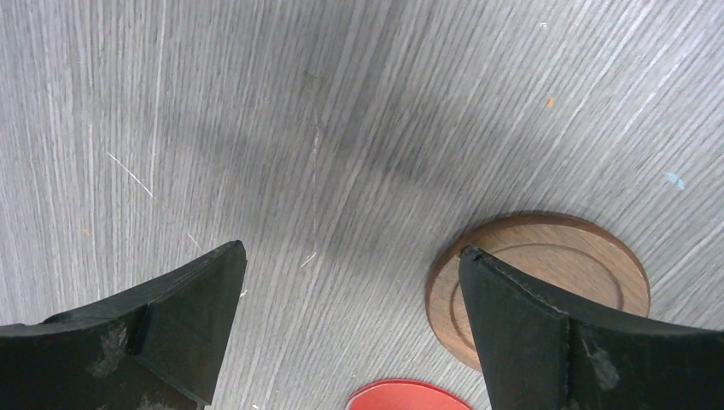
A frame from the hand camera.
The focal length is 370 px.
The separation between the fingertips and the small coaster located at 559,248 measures 8 centimetres.
